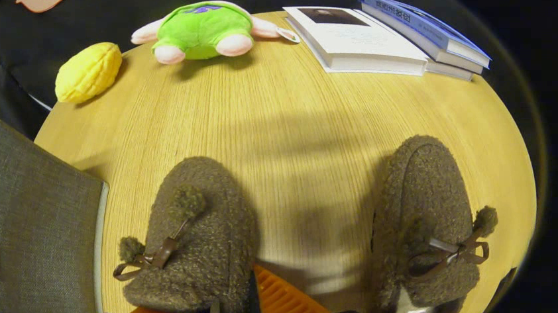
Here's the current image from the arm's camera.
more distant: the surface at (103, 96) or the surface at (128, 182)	the surface at (103, 96)
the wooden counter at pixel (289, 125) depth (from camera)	22.7 cm
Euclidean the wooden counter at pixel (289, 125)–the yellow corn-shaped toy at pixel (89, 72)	37.9 cm
